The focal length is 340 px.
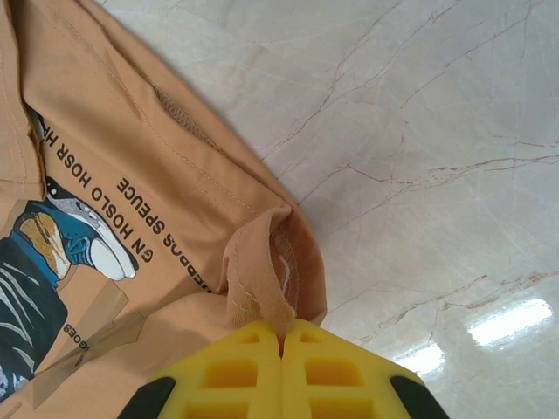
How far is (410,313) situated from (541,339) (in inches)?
1.88

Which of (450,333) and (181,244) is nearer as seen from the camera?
(450,333)

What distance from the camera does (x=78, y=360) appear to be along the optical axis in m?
0.203

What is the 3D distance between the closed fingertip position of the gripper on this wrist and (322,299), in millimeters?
62

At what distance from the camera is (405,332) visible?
14.6cm

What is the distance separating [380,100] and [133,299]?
0.160 meters

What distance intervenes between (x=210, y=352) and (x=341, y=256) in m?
0.090

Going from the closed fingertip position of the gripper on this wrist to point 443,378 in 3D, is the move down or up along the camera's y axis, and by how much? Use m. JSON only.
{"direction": "down", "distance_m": 0.035}

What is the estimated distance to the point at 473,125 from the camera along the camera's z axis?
0.131 meters

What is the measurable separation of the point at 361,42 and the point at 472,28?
41 millimetres

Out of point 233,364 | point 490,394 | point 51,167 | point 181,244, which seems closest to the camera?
point 233,364

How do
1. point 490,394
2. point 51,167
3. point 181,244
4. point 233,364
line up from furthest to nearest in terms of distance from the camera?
1. point 51,167
2. point 181,244
3. point 490,394
4. point 233,364

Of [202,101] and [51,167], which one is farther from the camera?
[51,167]

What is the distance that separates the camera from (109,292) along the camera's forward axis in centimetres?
19.2

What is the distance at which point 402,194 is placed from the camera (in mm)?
141

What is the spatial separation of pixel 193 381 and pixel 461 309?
0.389ft

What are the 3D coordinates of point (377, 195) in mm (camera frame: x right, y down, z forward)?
(43, -7, 144)

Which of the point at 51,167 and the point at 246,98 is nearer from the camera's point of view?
the point at 246,98

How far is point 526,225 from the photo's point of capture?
128 mm

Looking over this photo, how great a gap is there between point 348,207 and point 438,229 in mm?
37

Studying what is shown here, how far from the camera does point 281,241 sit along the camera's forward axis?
15.7cm

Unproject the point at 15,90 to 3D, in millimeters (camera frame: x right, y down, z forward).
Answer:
(-143, -66, 187)

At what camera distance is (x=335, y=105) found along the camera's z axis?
146 millimetres

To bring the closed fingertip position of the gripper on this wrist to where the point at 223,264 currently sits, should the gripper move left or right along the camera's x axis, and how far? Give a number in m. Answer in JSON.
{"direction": "left", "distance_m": 0.026}

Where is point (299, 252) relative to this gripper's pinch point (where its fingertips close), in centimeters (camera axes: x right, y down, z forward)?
(0.9, -1.6, 6.3)

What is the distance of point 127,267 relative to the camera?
0.185m

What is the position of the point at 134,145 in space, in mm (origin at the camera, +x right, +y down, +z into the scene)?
(-72, -33, 174)
